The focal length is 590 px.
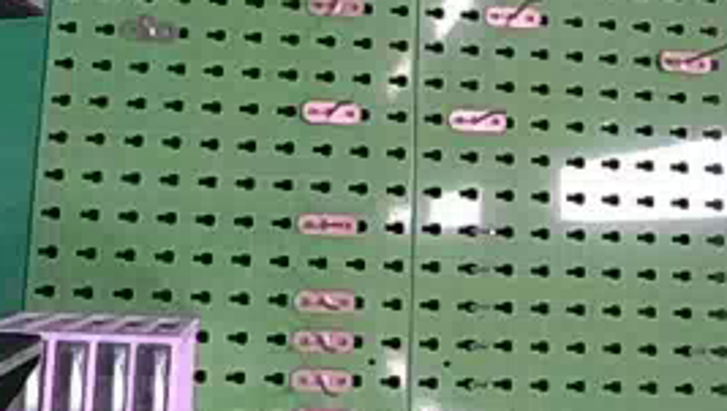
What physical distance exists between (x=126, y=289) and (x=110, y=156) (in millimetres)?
175

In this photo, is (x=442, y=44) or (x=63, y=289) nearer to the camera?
(x=63, y=289)

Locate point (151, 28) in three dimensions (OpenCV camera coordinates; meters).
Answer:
(-0.286, -0.238, 0.751)

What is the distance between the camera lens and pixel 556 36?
0.843m

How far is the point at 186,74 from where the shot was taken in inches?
29.74

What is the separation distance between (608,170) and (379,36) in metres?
0.364

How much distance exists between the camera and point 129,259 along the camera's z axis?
2.473ft

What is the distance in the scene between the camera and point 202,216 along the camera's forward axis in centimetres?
75.1

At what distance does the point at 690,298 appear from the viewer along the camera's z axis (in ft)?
2.799

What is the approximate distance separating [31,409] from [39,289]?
0.670 ft

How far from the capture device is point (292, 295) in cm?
76.5

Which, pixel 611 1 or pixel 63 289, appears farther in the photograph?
pixel 611 1

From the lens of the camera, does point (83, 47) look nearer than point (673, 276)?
Yes

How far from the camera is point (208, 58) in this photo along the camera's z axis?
76.2 cm

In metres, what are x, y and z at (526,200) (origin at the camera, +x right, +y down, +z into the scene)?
(0.217, -0.009, 0.823)

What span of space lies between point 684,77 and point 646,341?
37.1 centimetres

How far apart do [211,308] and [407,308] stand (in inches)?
10.03

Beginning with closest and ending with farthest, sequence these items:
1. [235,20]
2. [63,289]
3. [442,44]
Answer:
[63,289], [235,20], [442,44]

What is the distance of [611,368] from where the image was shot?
0.830 meters

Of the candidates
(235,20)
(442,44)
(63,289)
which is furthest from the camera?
(442,44)

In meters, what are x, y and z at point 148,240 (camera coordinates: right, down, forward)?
(-0.279, 0.046, 0.737)

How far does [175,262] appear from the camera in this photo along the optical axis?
2.431ft

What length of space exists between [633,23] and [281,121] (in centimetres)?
51.7
